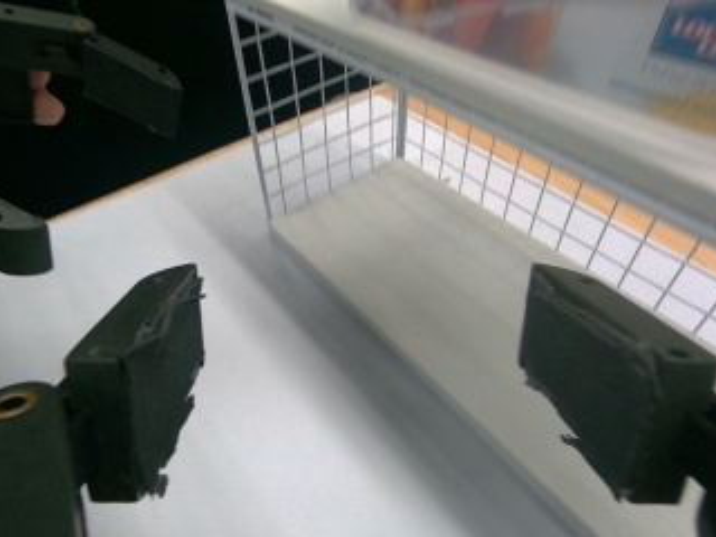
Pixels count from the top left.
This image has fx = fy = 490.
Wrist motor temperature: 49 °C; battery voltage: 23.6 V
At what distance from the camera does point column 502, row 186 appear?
47 centimeters
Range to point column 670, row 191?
14 centimeters
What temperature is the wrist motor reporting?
It reads 49 °C.
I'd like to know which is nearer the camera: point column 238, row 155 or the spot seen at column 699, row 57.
the spot seen at column 699, row 57
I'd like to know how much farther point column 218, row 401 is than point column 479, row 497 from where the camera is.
4 centimeters
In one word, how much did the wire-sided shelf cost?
Unknown
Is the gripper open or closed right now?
The gripper is open.
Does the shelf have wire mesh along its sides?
Yes, there is a wire grid along its sides.
